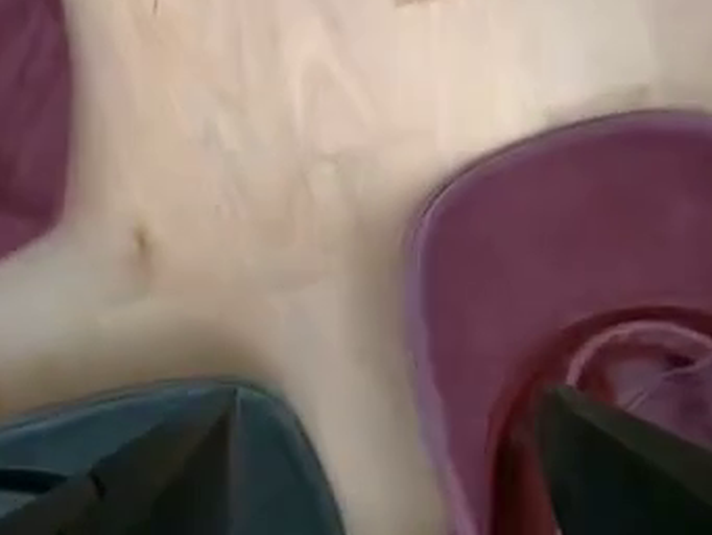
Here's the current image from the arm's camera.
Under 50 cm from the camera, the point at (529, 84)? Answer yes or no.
yes

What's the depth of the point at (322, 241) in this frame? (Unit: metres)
The camera is 0.261 m from the point at (322, 241).

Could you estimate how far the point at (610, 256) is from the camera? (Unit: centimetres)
The camera is 26.4 cm from the point at (610, 256).

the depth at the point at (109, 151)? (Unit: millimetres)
Estimated at 246 mm.

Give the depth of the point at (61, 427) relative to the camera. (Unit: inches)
Close to 9.0 in.

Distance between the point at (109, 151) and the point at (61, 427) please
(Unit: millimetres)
Roughly 101 mm.

